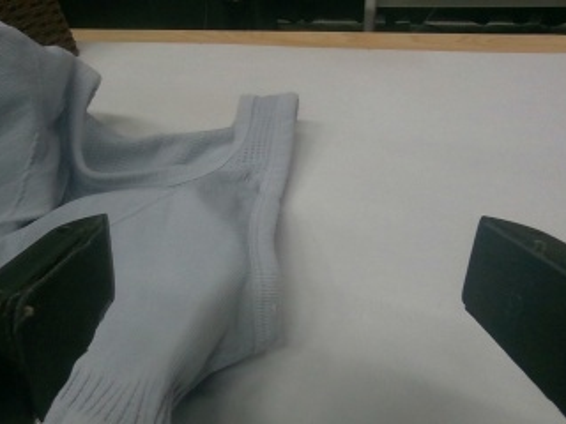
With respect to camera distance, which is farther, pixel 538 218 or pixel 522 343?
pixel 538 218

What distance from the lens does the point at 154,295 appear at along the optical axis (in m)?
0.175

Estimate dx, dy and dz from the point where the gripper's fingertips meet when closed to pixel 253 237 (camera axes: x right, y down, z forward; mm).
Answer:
(-15, 8, 95)

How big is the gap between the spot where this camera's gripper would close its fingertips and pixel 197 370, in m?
0.081

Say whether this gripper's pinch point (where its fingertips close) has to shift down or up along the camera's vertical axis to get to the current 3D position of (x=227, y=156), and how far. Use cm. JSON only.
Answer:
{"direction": "up", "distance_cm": 4.6}

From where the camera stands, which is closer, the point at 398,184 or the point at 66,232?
the point at 66,232

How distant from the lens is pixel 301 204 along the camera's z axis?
0.795 ft

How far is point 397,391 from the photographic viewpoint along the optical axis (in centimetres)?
15.9

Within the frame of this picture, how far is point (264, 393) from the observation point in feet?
0.530

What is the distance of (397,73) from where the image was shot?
1.167 feet

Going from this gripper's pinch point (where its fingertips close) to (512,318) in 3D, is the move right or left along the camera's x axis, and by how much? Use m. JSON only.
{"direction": "right", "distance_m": 0.047}

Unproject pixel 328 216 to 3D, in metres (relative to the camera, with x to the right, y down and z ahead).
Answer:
(0.026, 0.003, 0.233)

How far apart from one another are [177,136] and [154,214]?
0.087m

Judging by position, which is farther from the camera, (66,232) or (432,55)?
(432,55)

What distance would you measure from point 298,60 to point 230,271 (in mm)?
287

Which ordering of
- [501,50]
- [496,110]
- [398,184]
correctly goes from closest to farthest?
[398,184]
[496,110]
[501,50]

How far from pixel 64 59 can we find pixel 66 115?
37mm

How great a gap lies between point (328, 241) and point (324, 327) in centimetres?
5.3

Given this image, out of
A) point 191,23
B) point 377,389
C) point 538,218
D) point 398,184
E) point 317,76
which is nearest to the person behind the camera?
point 377,389

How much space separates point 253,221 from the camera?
219 mm

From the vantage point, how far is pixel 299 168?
0.267 meters

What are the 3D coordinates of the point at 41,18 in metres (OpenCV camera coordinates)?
(-0.277, -0.223, 0.415)

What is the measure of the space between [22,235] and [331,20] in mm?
2236

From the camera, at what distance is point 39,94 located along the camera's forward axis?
23.5 centimetres

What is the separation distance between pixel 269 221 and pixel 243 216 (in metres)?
0.016

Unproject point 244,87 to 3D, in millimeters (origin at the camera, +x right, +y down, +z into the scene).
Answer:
(-37, -119, 364)

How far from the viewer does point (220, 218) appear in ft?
0.681
